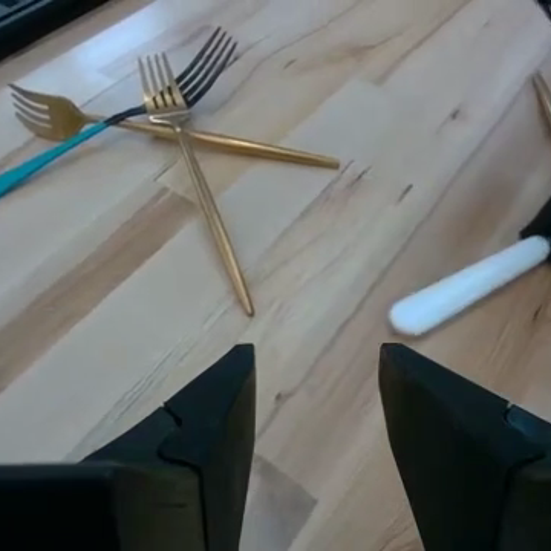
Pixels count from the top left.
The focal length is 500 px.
- If a tracker's offset is estimated x minus true x (rightward positive), and it put the estimate on the gold rod-like handle at (208,205) when the truth was the gold fork at (51,117), is the offset positive or negative?
- Positive.
- Should a stitched panorama frame go on the left or right edge to reveal more space on the gold fork at (51,117)'s side of the gripper?
- Left.
